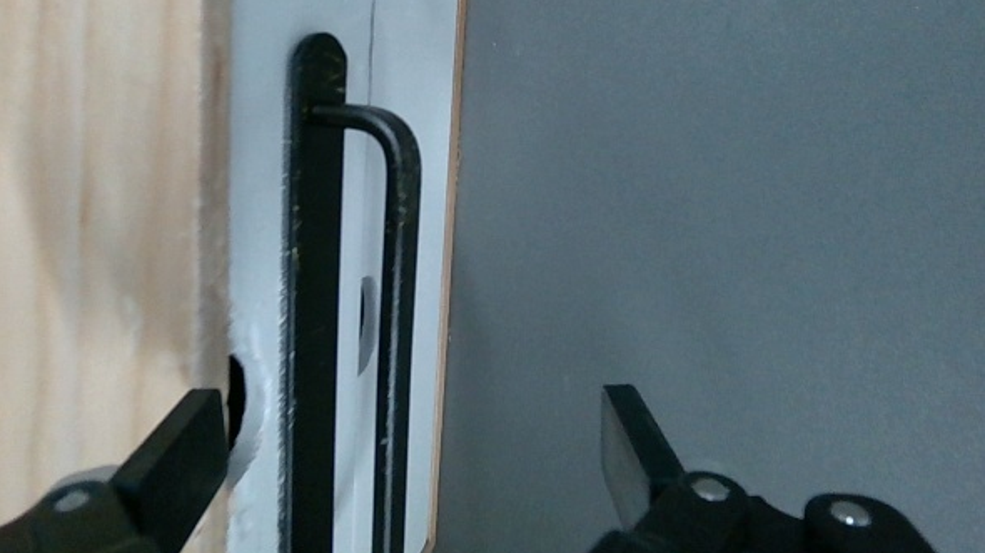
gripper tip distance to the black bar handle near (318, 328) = 2.3 in
